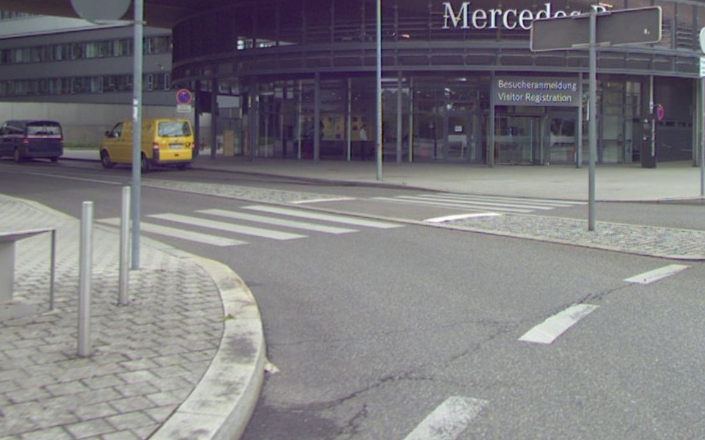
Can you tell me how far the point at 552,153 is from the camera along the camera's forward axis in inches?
1504

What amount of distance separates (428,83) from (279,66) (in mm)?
6932

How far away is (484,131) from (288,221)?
83.9 ft

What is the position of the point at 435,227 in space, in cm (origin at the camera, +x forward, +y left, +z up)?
(1267, -126, -9)

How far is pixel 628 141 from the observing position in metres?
40.2

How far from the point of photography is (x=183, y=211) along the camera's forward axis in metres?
14.7

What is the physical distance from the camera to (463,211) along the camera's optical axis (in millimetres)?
14579

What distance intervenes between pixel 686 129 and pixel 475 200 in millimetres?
31499

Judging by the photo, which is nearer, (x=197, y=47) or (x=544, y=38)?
(x=544, y=38)

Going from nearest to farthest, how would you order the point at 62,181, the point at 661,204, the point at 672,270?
the point at 672,270 < the point at 661,204 < the point at 62,181

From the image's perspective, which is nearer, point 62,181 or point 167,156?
point 62,181

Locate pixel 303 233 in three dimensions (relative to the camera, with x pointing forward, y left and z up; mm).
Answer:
(11875, 711, -186)

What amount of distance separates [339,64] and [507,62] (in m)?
6.95

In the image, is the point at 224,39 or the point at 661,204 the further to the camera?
the point at 224,39

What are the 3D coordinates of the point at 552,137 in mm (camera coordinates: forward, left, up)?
(38083, -9152, 3695)

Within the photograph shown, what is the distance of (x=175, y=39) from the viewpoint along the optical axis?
4322 centimetres

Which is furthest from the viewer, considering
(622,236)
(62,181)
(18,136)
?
(18,136)

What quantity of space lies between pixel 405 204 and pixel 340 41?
19740mm

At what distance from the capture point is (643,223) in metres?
13.5

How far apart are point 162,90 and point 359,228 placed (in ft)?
222

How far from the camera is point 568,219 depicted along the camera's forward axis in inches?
541

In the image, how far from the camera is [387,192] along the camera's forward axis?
65.1 ft

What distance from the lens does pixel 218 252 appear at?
1006cm
